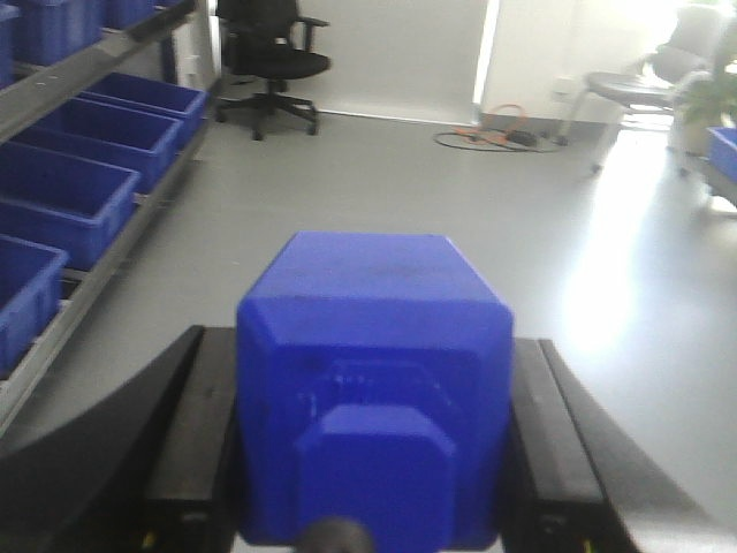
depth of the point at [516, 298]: 1.98 m
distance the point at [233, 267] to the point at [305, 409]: 2.01 m
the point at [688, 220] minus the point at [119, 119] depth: 0.42 m
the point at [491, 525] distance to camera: 0.09 m
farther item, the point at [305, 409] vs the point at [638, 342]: the point at [638, 342]
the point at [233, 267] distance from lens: 2.05 m
